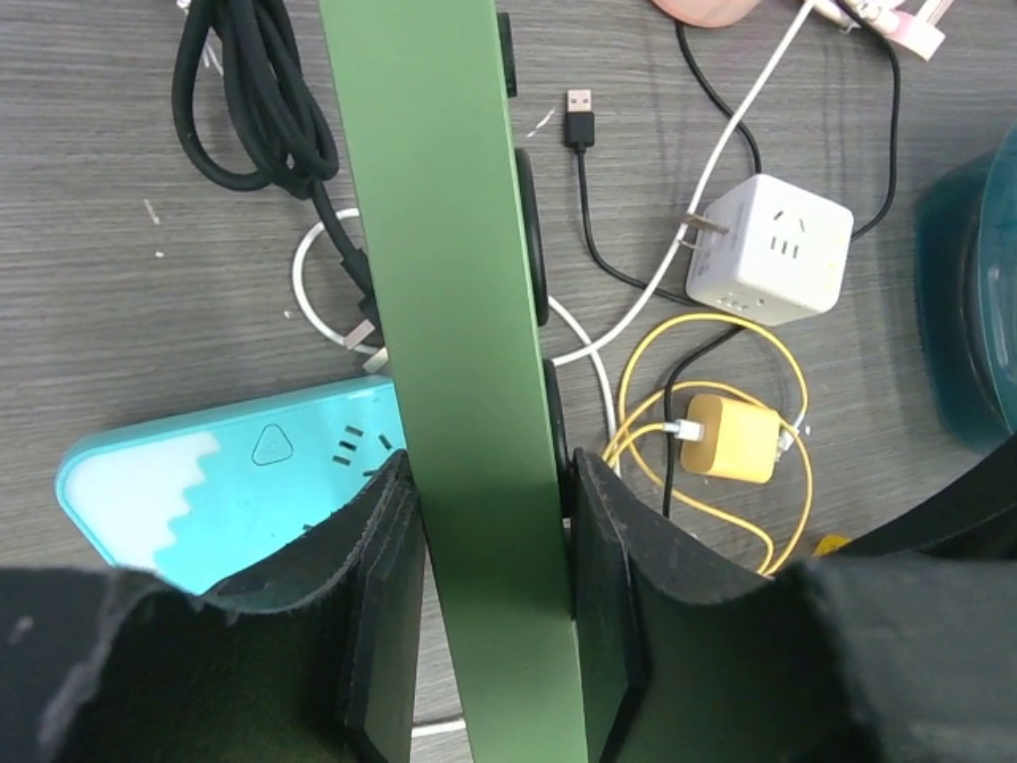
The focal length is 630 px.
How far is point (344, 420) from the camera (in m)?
0.250
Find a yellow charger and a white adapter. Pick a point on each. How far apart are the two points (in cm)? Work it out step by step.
Yellow charger: pixel (736, 449), depth ≈ 32.6 cm
White adapter: pixel (771, 269), depth ≈ 29.8 cm
Offset in the image plane ≈ 8.9 cm
Depth offset = 32.6 - 29.8 = 2.8 cm
Straight-line distance = √(offset in the image plane² + depth offset²) = √(8.9² + 2.8²) = 9.3 cm
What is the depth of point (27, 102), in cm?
24.2
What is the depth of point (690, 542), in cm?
9.0
